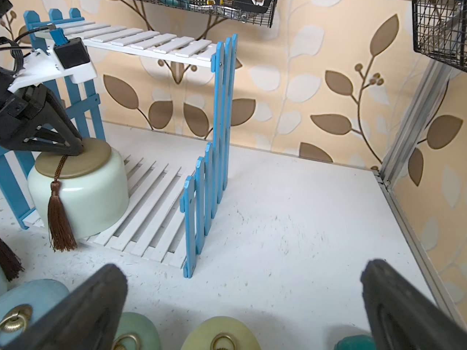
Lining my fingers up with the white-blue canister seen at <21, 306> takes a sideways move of 21.4 centimetres left.
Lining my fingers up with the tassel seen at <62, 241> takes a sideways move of 25.6 centimetres left.
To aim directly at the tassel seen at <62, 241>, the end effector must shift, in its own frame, down.
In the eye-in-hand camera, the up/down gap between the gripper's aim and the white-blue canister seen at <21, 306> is 15.5 centimetres down.
